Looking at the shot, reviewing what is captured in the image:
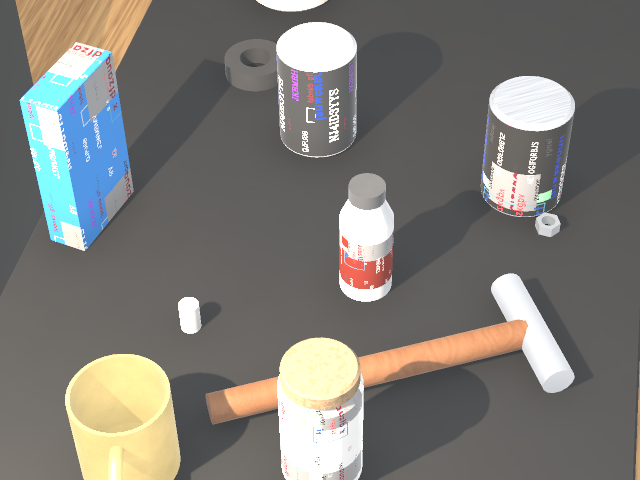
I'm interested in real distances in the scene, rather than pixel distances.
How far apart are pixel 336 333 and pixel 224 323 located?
9.5 cm

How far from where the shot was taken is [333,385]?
2.918 feet

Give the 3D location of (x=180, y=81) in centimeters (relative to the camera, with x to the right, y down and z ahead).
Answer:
(-14.3, -16.2, 132.7)

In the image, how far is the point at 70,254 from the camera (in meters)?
1.153

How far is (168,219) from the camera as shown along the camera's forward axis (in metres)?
1.183

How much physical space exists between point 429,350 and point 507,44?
1.490 feet

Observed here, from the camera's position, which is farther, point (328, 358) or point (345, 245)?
point (345, 245)

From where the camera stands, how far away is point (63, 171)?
1.091 metres

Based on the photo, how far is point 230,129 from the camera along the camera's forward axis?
1.272 meters

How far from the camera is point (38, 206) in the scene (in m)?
2.150

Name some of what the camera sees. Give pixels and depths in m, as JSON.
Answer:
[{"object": "nut", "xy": [546, 228], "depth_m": 1.155}, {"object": "bottle", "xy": [366, 240], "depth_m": 1.056}]

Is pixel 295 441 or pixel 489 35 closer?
pixel 295 441

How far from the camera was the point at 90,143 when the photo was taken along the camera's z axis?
1.107m

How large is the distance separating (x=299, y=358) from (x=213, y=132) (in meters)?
0.418

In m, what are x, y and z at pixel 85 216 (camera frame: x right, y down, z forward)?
(-0.205, -0.021, 1.136)

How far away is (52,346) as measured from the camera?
107.7 centimetres

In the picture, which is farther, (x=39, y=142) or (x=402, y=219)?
(x=402, y=219)

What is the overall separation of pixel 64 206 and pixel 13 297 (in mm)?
89
